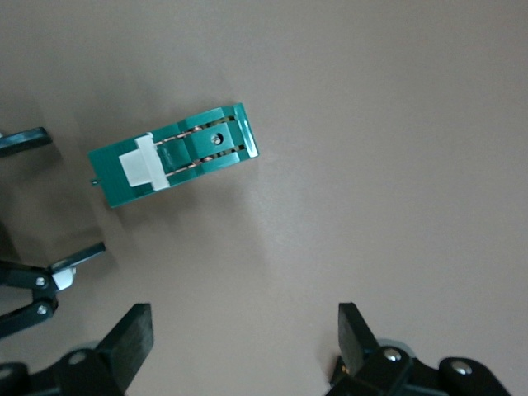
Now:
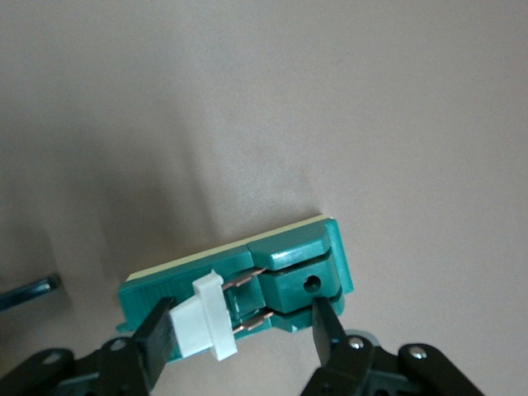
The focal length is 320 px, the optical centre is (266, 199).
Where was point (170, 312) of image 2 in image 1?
[119, 157]
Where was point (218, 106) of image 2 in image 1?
[152, 26]
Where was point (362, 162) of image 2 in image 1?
[268, 65]
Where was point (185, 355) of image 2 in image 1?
[132, 185]
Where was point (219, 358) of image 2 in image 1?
[156, 189]
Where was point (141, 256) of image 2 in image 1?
[105, 139]
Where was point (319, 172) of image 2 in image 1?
[234, 73]
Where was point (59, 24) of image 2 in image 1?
out of view
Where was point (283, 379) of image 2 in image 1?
[220, 231]
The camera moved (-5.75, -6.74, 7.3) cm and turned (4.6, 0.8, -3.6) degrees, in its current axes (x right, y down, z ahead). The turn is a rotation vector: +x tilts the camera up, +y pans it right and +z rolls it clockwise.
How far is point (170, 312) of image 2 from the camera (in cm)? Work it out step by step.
In image 1: (119, 157)
Lens distortion: small
Corrected for the turn = (119, 157) rotated by (-4.6, -0.8, 3.6) degrees = (117, 173)
Disparity in y = 173 - 312 = -139 px
Pixels from centre = 173 - 199 = -26 px
Depth = (focal length * move down - pixels from centre * move ahead) / disparity = (320 * (-6.74) - (-26) * 7.3) / (-139) = (-2156.8 - (-189.8)) / (-139) = -1967 / (-139) = 14.2 cm
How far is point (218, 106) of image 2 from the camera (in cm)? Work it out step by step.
In image 1: (152, 26)
Lens distortion: small
Corrected for the turn = (152, 26) rotated by (-4.6, -0.8, 3.6) degrees = (162, 51)
Disparity in x = 162 - 218 = -56 px
Pixels from centre = 162 - 266 = -104 px
Depth = (focal length * move right - pixels from centre * move ahead) / disparity = (320 * (-5.75) - (-104) * 7.3) / (-56) = (-1840 - (-759.2)) / (-56) = -1080.8 / (-56) = 19.3 cm
